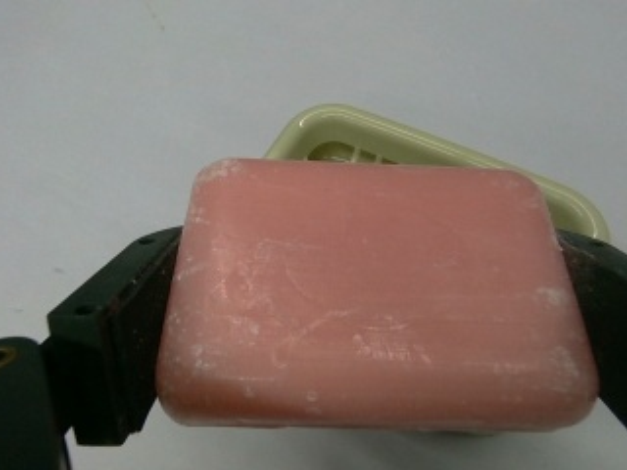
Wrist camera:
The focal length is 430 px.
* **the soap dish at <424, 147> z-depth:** 6.2 inches.
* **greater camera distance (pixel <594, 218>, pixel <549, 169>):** Pixel <549, 169>.
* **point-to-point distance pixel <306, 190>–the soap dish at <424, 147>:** 3.5 inches.
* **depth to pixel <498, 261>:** 3.0 inches.
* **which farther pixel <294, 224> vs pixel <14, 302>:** Pixel <14, 302>.
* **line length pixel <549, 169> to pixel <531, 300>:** 5.3 inches.
